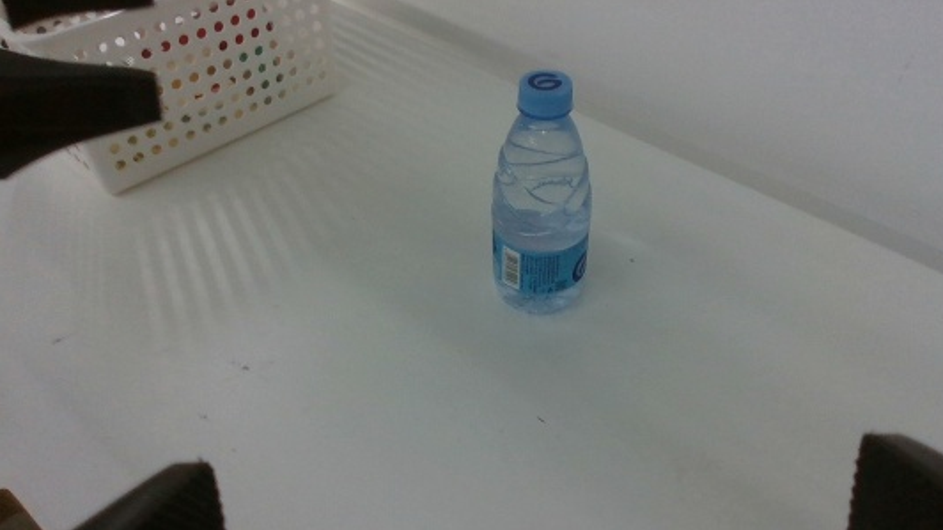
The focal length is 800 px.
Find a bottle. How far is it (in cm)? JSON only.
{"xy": [541, 195], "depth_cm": 50.5}
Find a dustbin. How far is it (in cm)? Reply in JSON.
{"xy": [208, 82], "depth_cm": 67.0}
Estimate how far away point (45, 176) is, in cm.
67.5
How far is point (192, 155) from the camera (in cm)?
69.6
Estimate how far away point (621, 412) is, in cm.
51.3
